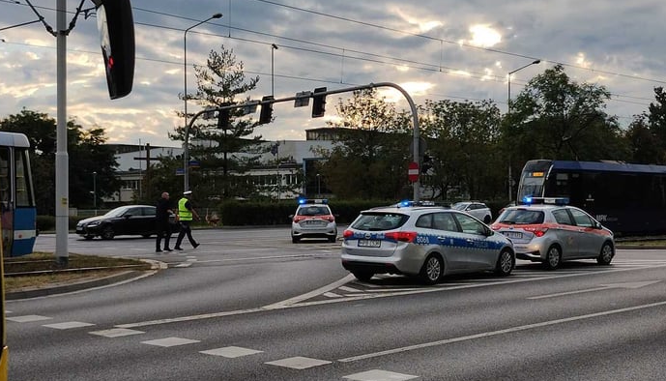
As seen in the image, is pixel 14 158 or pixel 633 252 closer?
pixel 14 158

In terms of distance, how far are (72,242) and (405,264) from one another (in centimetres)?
2155

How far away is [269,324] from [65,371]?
3461 mm

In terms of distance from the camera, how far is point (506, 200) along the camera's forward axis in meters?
67.2

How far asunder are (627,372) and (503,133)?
56252mm

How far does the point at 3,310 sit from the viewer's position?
2985 millimetres

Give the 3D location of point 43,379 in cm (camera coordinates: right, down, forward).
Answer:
(-254, 165, 718)

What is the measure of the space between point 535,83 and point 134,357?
55.0 metres

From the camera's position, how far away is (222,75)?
197 feet

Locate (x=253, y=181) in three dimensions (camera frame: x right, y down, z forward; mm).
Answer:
(-6133, -715, 62930)

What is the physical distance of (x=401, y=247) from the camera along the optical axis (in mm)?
15161

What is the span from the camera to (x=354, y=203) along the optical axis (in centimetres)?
5691

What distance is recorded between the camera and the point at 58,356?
831 centimetres

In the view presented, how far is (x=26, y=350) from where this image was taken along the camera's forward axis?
8676mm

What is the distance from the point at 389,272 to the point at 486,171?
54.6 m

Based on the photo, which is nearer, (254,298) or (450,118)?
(254,298)

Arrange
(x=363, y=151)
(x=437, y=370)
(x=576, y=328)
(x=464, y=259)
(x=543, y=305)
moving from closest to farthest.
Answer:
(x=437, y=370) < (x=576, y=328) < (x=543, y=305) < (x=464, y=259) < (x=363, y=151)

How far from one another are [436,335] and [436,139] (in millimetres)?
60321

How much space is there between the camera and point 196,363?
7.95 m

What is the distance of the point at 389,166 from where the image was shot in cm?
6374

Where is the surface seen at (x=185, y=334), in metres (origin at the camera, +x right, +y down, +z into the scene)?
(-1.76, 1.71, 9.73)

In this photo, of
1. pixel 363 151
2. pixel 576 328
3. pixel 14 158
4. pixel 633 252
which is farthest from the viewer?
pixel 363 151
